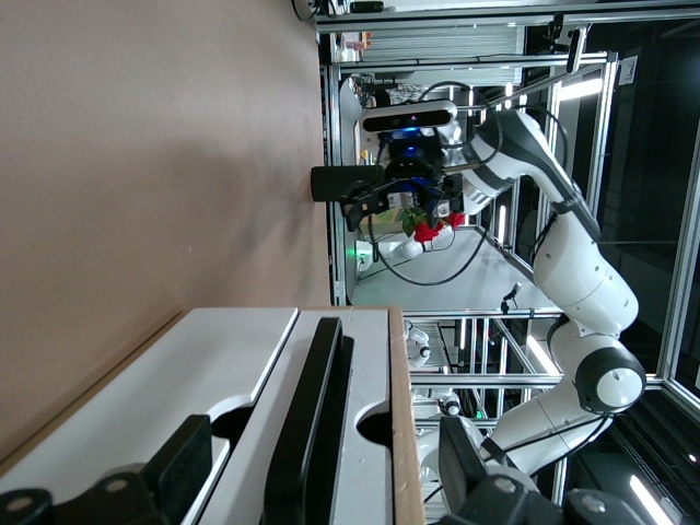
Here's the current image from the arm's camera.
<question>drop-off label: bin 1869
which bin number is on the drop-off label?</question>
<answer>bin 1869</answer>
<question>What's the distance from my viewpoint to the point seen at (235, 378) (cm)? Format: JSON</question>
<answer>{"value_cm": 27.9}</answer>
<question>Point (214, 361) — depth (cm)? Format: JSON</question>
<answer>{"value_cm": 30.5}</answer>
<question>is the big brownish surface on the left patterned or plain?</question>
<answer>plain, no pattern</answer>
<question>Please report the distance between the lens and point (266, 143). [cm] Format: JSON</question>
<answer>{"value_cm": 71.2}</answer>
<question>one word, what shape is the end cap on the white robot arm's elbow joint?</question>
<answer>round</answer>
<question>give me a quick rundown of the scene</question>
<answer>The view is turned sideways, with a white and black robot arm on the right holding a dark camera and tool assembly. White panels with dark cutouts and a long black bar are at the bottom, next to a plain brownish surface. Metal framing, strip lights and some red flowers are visible behind.</answer>
